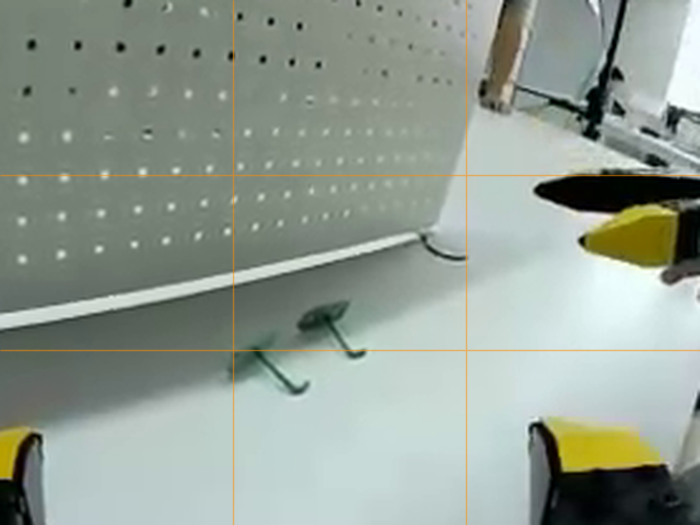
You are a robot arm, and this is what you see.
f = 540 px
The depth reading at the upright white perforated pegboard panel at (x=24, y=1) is 0.203 metres.
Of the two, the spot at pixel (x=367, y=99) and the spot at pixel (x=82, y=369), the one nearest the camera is the spot at pixel (x=82, y=369).
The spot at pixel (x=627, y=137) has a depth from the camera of 3.298 metres.
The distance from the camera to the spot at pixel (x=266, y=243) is 0.426 metres.
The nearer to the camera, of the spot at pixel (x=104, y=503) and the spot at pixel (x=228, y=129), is the spot at pixel (x=104, y=503).
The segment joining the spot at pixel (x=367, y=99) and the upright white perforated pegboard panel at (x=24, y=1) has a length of 0.282 metres.
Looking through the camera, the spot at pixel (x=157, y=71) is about 0.281 metres away.
